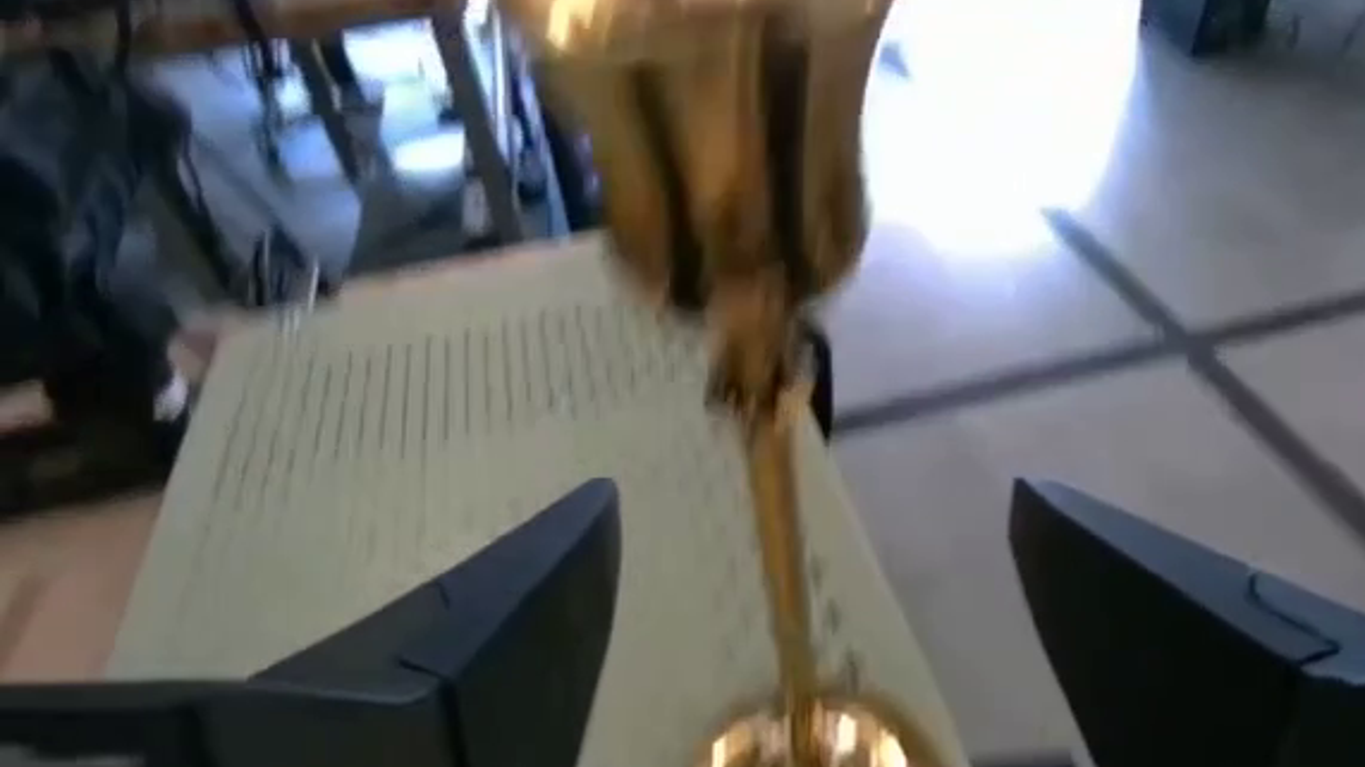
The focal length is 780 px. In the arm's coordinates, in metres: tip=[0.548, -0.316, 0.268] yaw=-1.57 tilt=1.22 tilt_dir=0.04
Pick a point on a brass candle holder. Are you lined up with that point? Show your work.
Brass candle holder: at (763, 321)
Spot straight below the gripper: (836, 520)
Offset right in the image: about -0.007 m
Offset up in the image: about -0.006 m (measured parallel to the ground, though from here the point appears above the landing spot)
Image right, in the arm's axes = (cos(yaw), sin(yaw)) = (cos(-1.57), sin(-1.57)) = (0.001, -1.000)
Image up, in the arm's axes = (-sin(yaw), cos(yaw)) = (1.000, 0.001)
Move = offset right * image right + offset up * image up = -0.007 * (0.001, -1.000) + (-0.006) * (1.000, 0.001) = (-0.006, 0.007) m
Target = tip + move = (0.548, -0.316) + (-0.006, 0.007) = (0.542, -0.309) m
Distance to move = sqrt((-0.006)^2 + 0.007^2) = 0.009 m
Lined up (within 0.02 m)? 0.009 < 0.02, so yes
